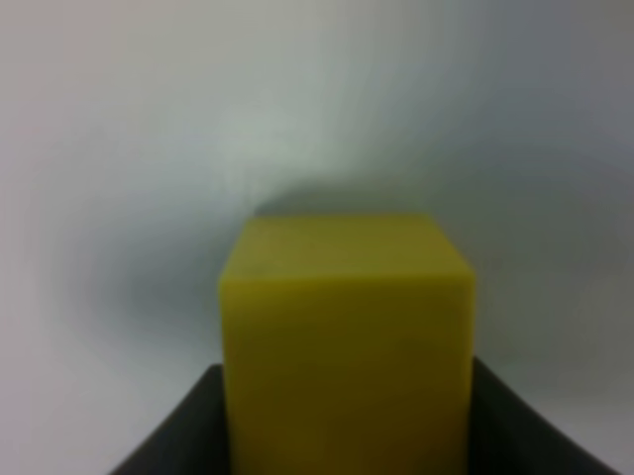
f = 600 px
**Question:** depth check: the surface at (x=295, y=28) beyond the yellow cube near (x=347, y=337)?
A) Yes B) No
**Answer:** A

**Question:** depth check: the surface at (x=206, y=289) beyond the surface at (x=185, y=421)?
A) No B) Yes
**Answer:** B

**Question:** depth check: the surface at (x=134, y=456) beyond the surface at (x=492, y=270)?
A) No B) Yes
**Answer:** A

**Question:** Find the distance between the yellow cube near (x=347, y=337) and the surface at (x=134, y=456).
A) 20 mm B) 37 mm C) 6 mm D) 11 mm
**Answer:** B

